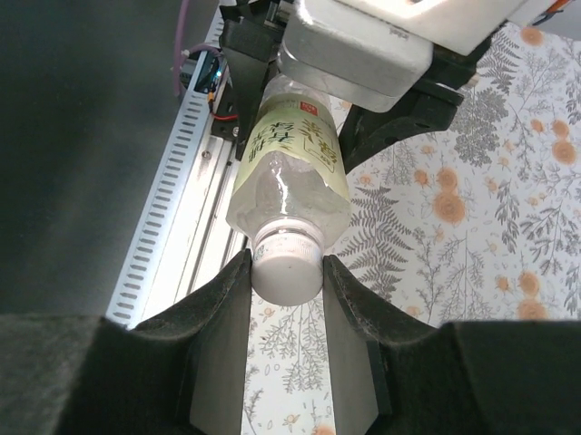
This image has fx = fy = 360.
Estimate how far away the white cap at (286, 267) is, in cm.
14.9
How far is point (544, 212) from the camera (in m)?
0.50
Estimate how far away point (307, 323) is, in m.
0.42
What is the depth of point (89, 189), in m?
0.44
